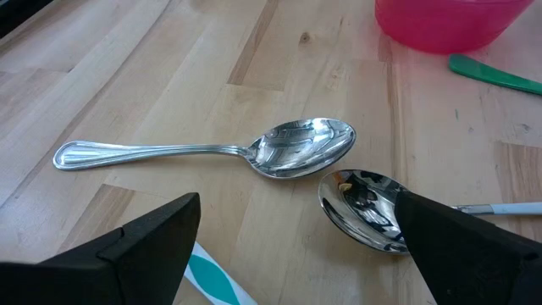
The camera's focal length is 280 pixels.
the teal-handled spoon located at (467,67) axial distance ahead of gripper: 118mm
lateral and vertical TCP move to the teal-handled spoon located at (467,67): 135mm right, 48mm up
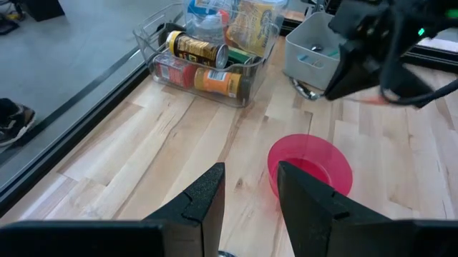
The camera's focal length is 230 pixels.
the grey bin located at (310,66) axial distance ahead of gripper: 392mm
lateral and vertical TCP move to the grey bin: 151mm right, 17mm up
